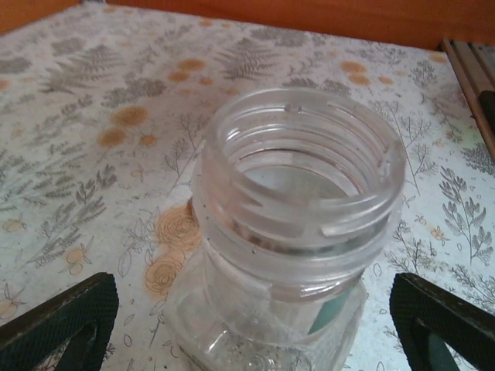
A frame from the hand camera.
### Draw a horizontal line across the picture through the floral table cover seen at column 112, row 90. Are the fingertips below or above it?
In the picture, the fingertips are below the floral table cover seen at column 112, row 90.

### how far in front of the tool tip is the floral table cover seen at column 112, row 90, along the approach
About 31 cm, forward only.

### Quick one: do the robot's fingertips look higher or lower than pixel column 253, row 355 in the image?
The robot's fingertips are higher in the image.

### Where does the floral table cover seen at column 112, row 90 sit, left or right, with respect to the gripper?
Pretty sure it's left.

